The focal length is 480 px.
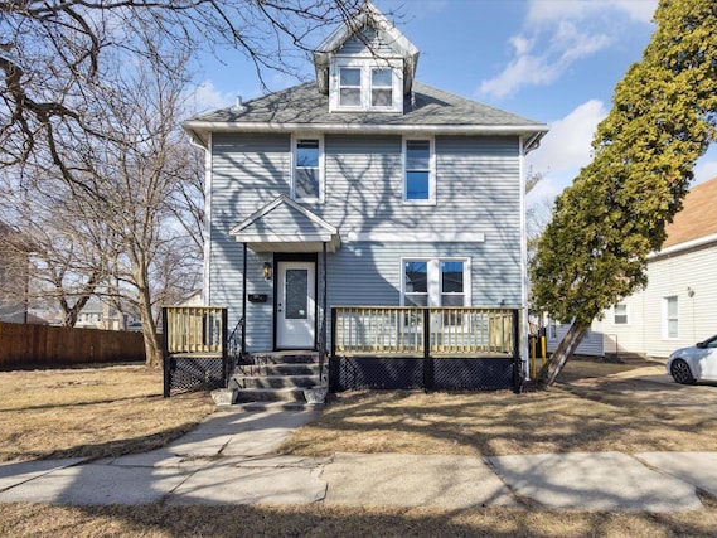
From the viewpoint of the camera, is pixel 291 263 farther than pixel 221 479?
Yes

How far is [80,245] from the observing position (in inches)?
592

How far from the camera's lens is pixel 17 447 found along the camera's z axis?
17.8 feet

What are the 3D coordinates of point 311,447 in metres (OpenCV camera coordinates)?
(-0.52, 1.98, 5.35)

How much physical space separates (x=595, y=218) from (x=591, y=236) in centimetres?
39

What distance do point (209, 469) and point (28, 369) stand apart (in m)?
13.9

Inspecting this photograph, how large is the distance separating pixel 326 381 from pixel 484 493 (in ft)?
16.7

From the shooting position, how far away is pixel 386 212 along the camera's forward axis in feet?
35.7

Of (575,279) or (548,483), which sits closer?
(548,483)

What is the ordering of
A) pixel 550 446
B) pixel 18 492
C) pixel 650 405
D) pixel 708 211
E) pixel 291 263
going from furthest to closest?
pixel 708 211 → pixel 291 263 → pixel 650 405 → pixel 550 446 → pixel 18 492

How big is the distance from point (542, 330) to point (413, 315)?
31.0 ft

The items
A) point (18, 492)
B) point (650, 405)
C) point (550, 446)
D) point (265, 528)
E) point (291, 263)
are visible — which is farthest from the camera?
point (291, 263)

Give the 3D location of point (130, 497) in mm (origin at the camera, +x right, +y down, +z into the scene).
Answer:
(-1851, 1851, 3946)

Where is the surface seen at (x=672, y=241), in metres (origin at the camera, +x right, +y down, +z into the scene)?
(10.15, -0.90, 15.46)

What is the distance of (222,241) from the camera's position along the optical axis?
422 inches

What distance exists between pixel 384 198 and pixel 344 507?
8.01 metres

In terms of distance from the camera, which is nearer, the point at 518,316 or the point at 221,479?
the point at 221,479

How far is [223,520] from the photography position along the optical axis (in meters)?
3.47

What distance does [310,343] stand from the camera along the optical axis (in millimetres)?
10540

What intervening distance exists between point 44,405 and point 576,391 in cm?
960

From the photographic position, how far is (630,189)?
896 centimetres

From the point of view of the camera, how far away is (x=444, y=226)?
10.9 m

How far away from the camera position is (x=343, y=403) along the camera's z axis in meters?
7.88
